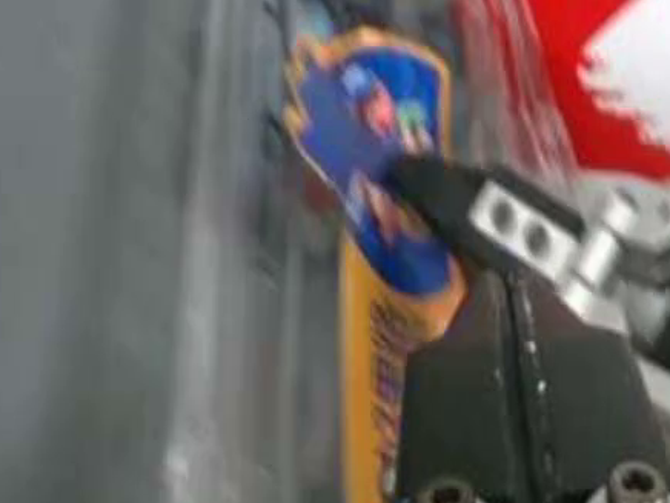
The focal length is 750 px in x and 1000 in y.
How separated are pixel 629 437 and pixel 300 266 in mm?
123

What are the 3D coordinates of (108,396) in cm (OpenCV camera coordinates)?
(-4.6, 2.3, 16.4)

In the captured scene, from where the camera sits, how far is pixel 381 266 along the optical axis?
0.621 feet

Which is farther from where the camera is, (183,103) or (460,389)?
(183,103)

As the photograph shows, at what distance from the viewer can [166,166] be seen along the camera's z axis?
0.20m

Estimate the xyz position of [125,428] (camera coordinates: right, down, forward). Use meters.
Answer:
(-0.043, 0.028, 0.163)

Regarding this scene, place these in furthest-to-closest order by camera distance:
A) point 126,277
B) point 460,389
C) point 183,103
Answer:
point 183,103
point 126,277
point 460,389

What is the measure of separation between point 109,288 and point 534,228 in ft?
0.31

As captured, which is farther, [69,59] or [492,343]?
[69,59]

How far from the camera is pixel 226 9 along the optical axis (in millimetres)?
237

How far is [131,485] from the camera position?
159 mm

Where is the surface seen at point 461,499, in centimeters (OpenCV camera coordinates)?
(1.5, 2.2, 8.7)

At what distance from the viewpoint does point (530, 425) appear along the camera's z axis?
0.330 ft

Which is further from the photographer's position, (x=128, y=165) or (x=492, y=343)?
(x=128, y=165)

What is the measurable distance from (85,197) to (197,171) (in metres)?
0.03

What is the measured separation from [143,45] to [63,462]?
9.2cm

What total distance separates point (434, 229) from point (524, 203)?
26 millimetres

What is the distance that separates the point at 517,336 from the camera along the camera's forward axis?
11.7 cm

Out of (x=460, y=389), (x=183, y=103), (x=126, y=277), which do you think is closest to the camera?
(x=460, y=389)

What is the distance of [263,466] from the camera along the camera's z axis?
0.18 metres

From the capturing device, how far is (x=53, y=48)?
193 mm

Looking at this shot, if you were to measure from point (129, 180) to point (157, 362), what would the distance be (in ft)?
0.12

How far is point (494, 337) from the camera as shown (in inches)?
4.58
